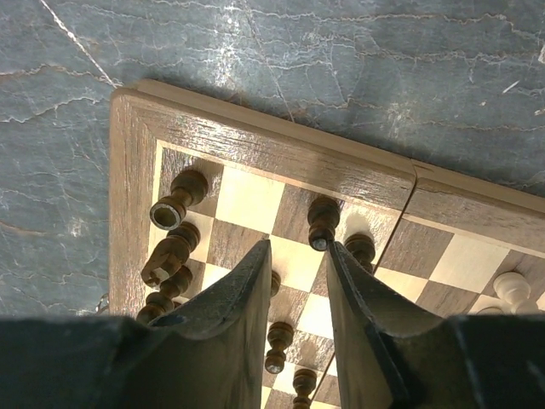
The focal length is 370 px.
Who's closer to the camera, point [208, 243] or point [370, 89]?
point [370, 89]

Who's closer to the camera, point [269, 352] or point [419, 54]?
point [419, 54]

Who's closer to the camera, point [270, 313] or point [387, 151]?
point [387, 151]

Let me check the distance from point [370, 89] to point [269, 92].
Approximately 0.049 m.

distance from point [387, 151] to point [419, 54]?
Straight line: 0.048 m.

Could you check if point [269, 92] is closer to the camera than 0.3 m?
yes

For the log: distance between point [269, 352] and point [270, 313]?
About 0.022 m.

